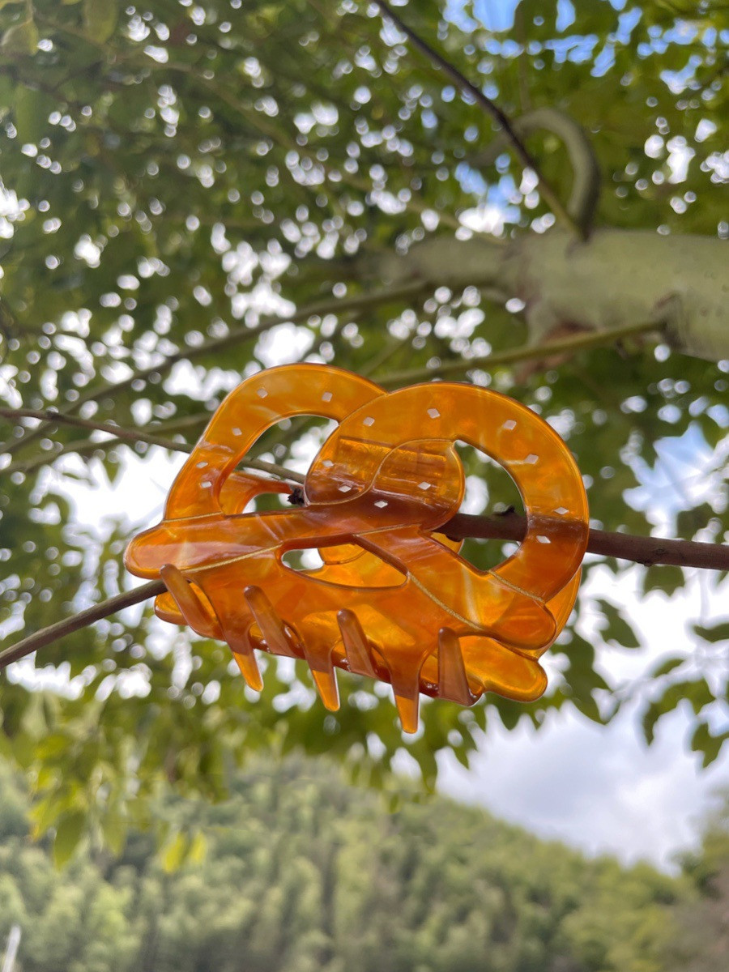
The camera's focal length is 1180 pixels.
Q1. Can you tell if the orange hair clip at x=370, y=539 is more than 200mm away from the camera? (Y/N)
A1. Y

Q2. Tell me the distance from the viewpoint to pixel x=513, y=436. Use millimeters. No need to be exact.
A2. 285mm

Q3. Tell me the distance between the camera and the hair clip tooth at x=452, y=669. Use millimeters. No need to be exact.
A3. 275mm

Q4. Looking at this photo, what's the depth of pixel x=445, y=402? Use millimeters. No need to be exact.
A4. 289mm

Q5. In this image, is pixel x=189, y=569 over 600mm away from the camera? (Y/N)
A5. N

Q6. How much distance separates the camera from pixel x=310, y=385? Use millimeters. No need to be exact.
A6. 301mm

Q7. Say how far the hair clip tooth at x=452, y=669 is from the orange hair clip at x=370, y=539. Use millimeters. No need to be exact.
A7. 37mm

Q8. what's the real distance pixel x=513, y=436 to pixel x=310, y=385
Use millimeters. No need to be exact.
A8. 54mm

